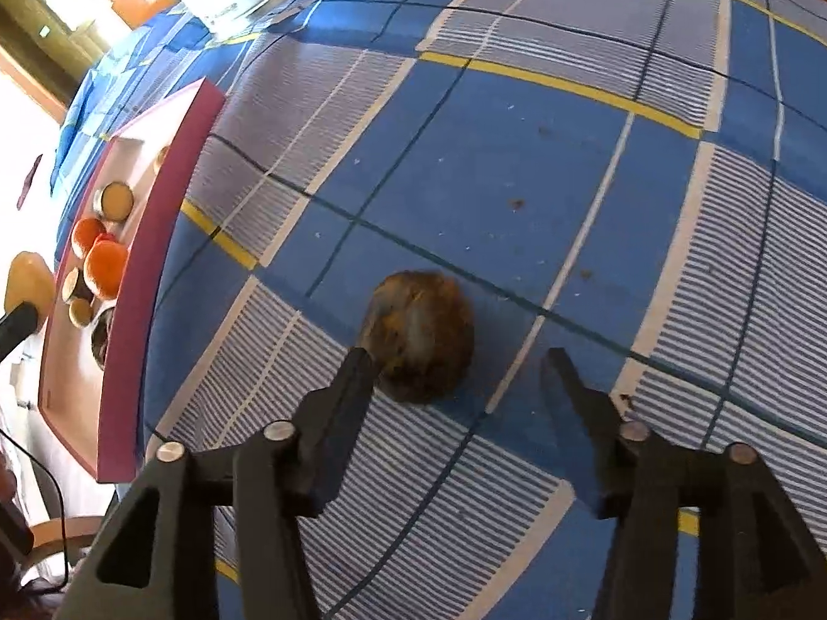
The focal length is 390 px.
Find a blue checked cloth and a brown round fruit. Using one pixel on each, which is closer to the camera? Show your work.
Blue checked cloth: at (590, 165), depth: about 16.1 cm
Brown round fruit: at (423, 335), depth: about 11.7 cm
Depths: 11.7 < 16.1
Closer: brown round fruit
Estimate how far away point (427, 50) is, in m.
0.21
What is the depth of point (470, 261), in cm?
15.7
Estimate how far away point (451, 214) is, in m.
0.17
